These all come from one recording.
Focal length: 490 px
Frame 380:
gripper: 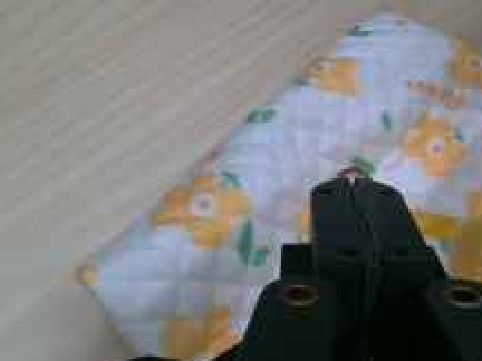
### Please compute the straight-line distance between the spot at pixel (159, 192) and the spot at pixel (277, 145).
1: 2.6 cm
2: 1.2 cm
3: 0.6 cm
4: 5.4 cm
4

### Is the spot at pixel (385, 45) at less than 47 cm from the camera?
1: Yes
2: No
1

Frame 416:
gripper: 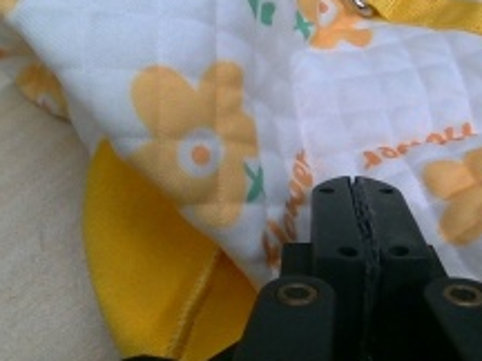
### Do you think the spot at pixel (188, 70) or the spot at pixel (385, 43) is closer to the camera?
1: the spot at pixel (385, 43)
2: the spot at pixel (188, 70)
2

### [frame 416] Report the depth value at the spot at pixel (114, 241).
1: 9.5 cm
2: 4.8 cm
1

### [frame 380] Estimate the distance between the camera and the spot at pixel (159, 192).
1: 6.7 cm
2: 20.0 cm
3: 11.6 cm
2

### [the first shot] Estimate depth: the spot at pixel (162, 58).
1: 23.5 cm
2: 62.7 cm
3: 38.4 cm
1

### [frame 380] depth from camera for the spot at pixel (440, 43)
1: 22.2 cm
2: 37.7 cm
1

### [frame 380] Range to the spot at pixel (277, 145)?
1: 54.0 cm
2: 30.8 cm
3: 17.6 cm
3

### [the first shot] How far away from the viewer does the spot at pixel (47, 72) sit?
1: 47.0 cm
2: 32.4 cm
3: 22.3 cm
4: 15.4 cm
3

